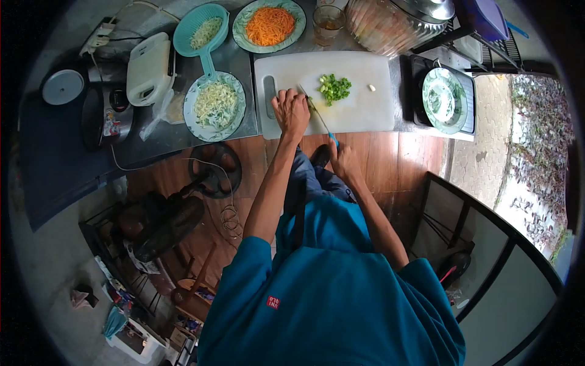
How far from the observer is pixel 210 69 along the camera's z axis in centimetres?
38.5

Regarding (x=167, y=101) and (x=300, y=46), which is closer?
(x=167, y=101)

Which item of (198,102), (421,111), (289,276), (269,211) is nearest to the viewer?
(289,276)

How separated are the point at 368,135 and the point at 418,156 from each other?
463mm

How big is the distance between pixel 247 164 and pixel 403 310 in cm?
130.6

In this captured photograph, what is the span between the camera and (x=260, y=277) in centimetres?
27.1

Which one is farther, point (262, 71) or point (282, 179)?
point (262, 71)

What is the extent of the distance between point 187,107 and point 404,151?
1399mm

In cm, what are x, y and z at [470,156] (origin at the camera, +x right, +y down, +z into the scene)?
(178.9, -29.8, 123.4)

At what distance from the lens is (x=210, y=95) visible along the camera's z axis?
47.5cm

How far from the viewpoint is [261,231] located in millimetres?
340

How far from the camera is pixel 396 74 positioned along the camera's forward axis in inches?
16.94

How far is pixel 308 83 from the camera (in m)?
0.47

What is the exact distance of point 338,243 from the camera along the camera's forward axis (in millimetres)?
436

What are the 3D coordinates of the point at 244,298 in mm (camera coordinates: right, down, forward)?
(-72, 163, 229)

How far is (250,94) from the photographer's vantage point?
50.7 cm

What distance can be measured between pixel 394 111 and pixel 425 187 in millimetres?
1139

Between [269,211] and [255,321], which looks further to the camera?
[269,211]

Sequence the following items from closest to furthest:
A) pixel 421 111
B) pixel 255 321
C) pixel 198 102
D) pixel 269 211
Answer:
pixel 255 321 < pixel 269 211 < pixel 421 111 < pixel 198 102

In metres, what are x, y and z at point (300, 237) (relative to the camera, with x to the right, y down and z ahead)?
(0.015, 0.128, 0.458)

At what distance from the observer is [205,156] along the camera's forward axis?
51.88 inches

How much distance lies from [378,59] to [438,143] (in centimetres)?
121.9

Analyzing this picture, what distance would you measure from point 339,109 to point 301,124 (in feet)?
0.44
